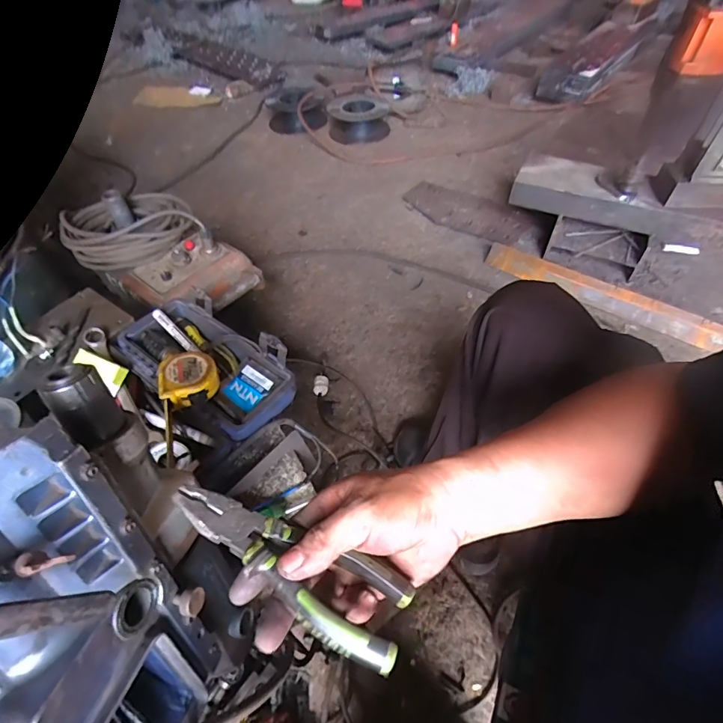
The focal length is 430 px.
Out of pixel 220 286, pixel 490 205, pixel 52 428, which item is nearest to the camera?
pixel 52 428

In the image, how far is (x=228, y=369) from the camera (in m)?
0.635

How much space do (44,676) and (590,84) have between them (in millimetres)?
1986

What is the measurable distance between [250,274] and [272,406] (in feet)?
1.183

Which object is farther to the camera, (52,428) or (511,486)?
(511,486)

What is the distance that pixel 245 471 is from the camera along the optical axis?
1.901 ft

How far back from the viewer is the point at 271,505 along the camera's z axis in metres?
0.537

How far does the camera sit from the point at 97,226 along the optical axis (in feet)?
2.923

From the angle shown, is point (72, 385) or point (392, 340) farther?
point (392, 340)

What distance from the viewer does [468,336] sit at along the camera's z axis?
1.722 ft

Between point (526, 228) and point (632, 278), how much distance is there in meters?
0.330

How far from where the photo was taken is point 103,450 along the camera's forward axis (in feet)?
1.002

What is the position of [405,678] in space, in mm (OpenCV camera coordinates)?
(69, 502, 678)

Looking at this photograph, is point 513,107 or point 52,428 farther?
point 513,107

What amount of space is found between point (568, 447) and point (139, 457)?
328 mm

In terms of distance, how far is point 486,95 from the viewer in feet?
5.872

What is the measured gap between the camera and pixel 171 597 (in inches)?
12.44

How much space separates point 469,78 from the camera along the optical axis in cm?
186.6

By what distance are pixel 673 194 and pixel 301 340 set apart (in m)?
0.989

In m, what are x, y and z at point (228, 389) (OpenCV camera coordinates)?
(-0.188, 0.040, 0.605)

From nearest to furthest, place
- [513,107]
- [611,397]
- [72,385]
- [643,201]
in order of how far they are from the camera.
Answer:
[72,385] → [611,397] → [643,201] → [513,107]

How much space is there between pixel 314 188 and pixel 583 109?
38.10 inches

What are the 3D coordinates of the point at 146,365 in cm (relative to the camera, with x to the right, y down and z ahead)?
(-30.2, 0.6, 60.2)
